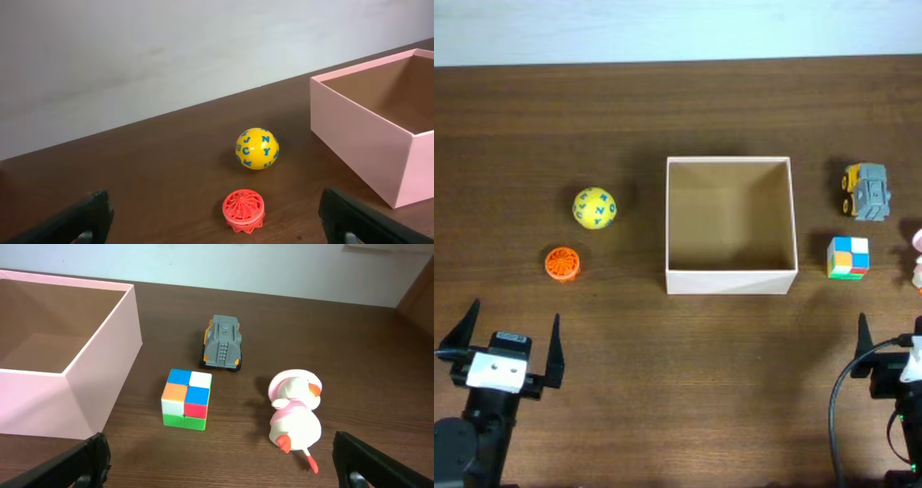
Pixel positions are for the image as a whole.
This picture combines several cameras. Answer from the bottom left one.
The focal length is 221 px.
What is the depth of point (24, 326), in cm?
35.0
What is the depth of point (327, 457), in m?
0.256
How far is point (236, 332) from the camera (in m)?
0.309
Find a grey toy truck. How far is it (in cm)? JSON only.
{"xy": [224, 343], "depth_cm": 29.5}
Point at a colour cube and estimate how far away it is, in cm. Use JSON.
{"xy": [187, 398], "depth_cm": 23.7}
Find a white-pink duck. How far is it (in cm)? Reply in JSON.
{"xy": [295, 412], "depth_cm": 24.0}
